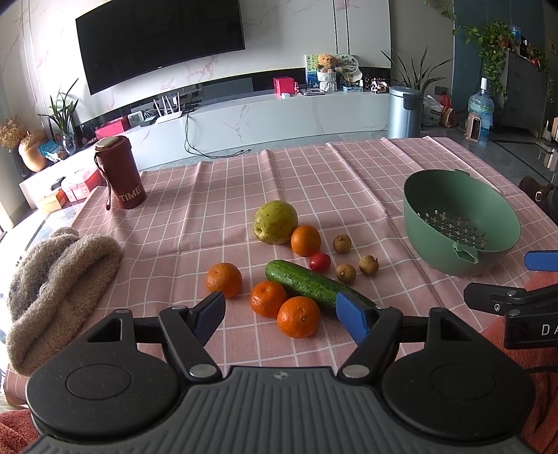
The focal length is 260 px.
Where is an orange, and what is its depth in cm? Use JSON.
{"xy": [299, 314], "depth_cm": 25.2}
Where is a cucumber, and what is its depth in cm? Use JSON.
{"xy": [299, 281], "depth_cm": 29.3}
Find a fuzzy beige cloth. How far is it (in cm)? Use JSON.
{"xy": [62, 278], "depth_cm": 27.8}
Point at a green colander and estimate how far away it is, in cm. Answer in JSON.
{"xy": [462, 227], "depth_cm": 37.2}
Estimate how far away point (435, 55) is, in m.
1.635
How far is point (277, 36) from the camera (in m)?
1.480
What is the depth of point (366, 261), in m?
0.318
